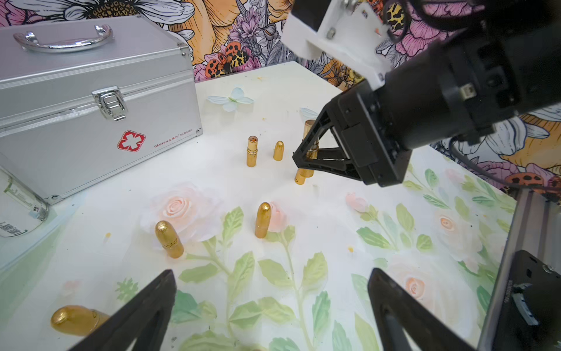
The glittery gold cylindrical lipstick tube near (74, 319) right of the gripper?
Answer:
no
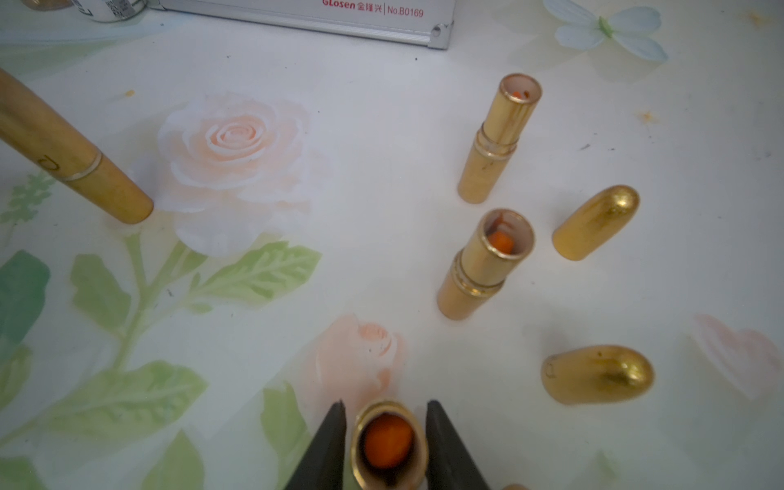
The gold lipstick tube near (518, 94) right of the gripper?
Answer:
yes
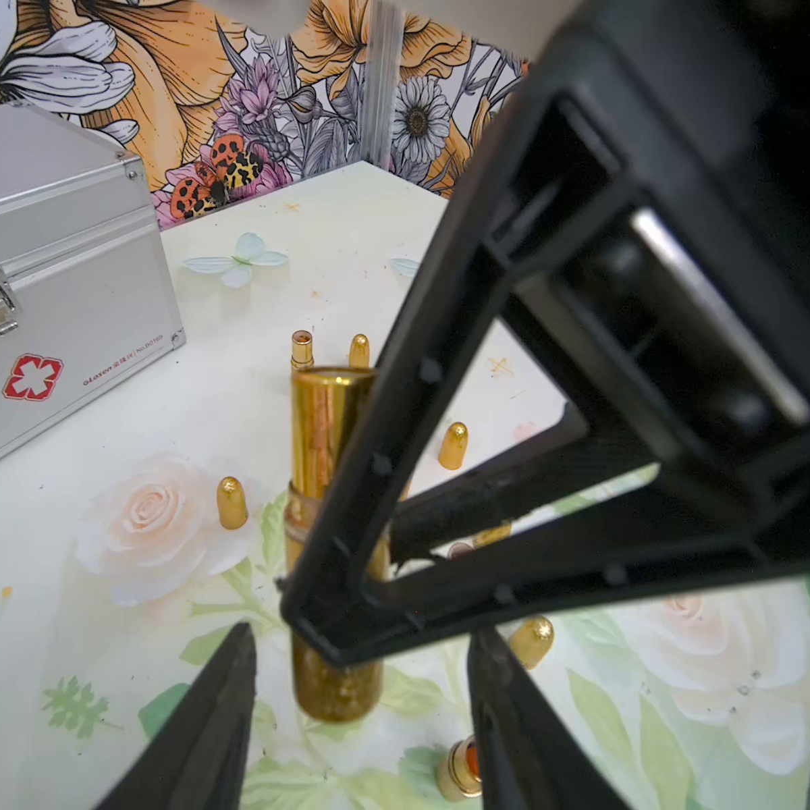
The glittery gold cap near (233, 513) right of the gripper?
Answer:
no
